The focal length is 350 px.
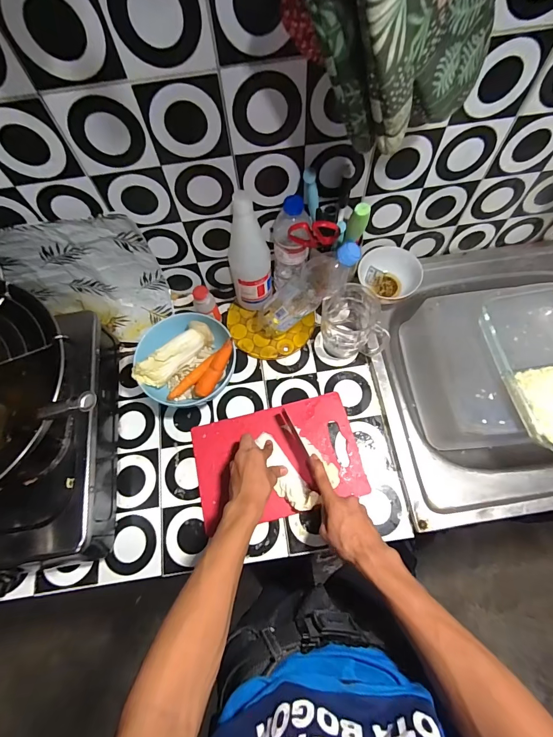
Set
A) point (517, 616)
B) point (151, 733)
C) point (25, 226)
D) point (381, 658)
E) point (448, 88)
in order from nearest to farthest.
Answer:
point (151, 733), point (448, 88), point (381, 658), point (25, 226), point (517, 616)

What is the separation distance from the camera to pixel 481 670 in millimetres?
318

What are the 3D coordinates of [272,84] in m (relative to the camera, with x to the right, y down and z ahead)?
(-0.005, -0.329, 0.407)

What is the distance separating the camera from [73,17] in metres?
0.333

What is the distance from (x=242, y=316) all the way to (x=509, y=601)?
4.062 feet

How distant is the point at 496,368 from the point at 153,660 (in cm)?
61.6

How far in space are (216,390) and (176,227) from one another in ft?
0.901

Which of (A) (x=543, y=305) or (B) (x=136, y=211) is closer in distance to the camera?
(B) (x=136, y=211)

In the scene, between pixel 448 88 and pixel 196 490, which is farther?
pixel 196 490

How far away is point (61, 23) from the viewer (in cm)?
33.4

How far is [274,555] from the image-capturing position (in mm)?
548

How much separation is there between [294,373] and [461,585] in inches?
39.78

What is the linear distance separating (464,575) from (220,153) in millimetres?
1355

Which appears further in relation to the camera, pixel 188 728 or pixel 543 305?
pixel 543 305

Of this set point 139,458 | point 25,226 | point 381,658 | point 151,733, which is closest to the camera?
point 151,733

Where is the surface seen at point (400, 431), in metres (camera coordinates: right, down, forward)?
(0.210, 0.107, 0.595)

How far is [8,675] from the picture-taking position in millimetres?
1032

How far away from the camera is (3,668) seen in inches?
40.69

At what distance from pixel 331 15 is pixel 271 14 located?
0.128 meters

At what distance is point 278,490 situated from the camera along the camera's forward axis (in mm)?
576

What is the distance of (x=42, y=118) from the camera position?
401mm

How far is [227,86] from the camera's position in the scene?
401mm

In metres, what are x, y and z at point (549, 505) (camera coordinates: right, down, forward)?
(0.420, 0.210, 0.540)
